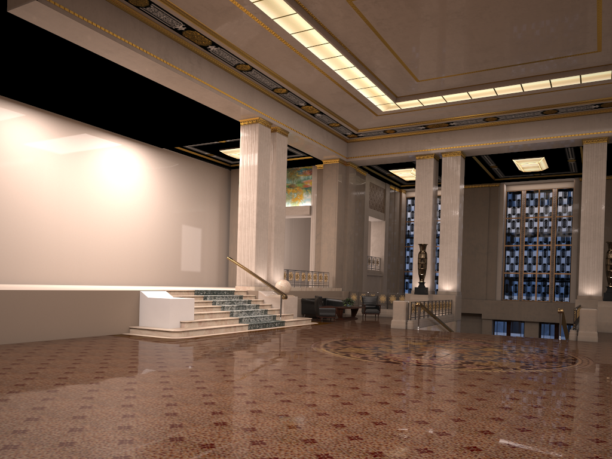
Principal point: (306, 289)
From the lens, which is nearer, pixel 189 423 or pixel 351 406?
pixel 189 423

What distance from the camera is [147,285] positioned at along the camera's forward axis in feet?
66.0

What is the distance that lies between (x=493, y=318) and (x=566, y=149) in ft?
28.5

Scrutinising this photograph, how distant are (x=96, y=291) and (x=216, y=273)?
12649mm

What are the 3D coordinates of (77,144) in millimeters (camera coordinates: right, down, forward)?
(-7481, -4745, 17231)

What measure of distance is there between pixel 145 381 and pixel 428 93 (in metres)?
14.1

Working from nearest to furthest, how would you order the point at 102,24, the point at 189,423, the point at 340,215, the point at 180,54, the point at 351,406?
the point at 189,423, the point at 351,406, the point at 102,24, the point at 180,54, the point at 340,215

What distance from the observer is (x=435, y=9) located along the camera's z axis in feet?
38.7

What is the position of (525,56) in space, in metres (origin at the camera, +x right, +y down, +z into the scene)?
(5.84, -6.21, 14.00)

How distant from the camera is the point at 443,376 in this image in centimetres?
725

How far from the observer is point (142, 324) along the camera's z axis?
1206 cm

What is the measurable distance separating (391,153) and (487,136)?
12.0 ft

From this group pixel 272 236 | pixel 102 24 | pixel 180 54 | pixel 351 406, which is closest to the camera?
pixel 351 406

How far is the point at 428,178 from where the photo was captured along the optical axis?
66.6ft

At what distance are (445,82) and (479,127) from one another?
3944 mm

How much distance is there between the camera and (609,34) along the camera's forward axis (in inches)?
499

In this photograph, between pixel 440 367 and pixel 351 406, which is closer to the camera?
pixel 351 406

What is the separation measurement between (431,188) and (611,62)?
730 centimetres

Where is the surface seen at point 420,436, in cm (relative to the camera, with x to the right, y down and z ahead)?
(94, 120, 432)

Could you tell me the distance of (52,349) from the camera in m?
8.90

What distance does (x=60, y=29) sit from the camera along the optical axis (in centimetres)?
1091

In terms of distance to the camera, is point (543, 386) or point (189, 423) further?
point (543, 386)

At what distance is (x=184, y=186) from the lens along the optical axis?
71.2 ft
